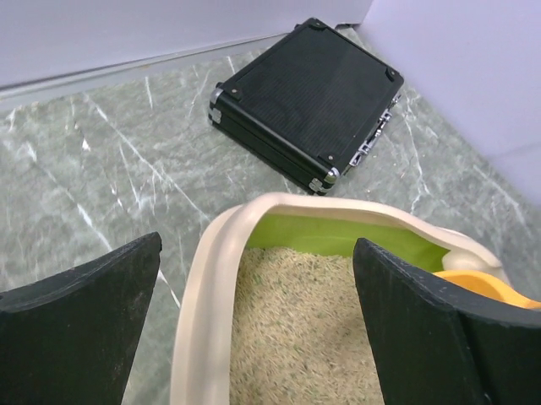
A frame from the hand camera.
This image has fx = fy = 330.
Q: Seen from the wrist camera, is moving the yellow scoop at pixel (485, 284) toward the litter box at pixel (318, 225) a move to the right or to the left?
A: left
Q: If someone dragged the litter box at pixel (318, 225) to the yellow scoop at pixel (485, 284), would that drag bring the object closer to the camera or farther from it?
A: closer
